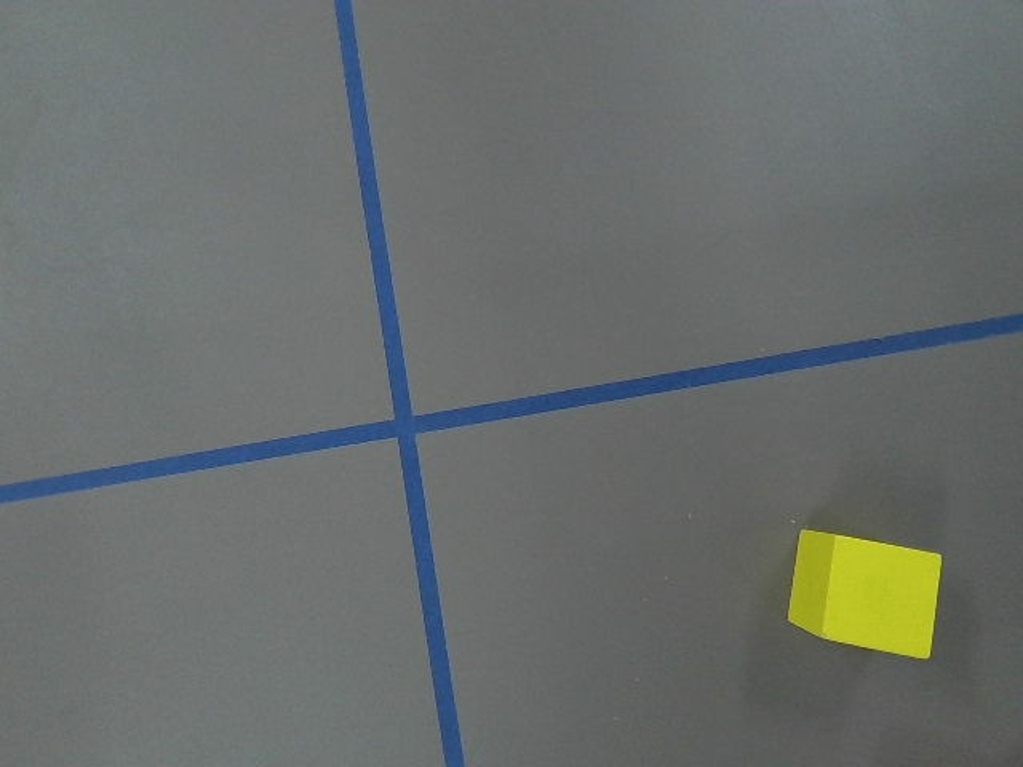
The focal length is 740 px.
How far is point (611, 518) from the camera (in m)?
0.406
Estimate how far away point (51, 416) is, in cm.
42.3
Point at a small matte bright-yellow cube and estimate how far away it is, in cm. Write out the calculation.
Location: (860, 592)
Opposite edges: (855, 644), (874, 542)
Apparent span = sqrt((874 - 855)^2 + (644 - 542)^2) = 104 px
Physical span: about 4.9 cm
Distance = focal length * physical span / apparent span = 740 * 4.9 / 104 = 34.9 cm
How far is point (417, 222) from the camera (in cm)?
42.9
